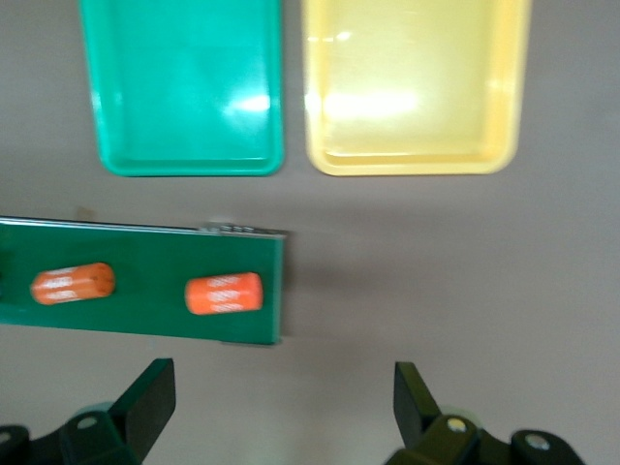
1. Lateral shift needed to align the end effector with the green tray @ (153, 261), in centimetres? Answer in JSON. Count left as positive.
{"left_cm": 19.7}
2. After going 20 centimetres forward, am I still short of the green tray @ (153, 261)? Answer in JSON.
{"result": true}
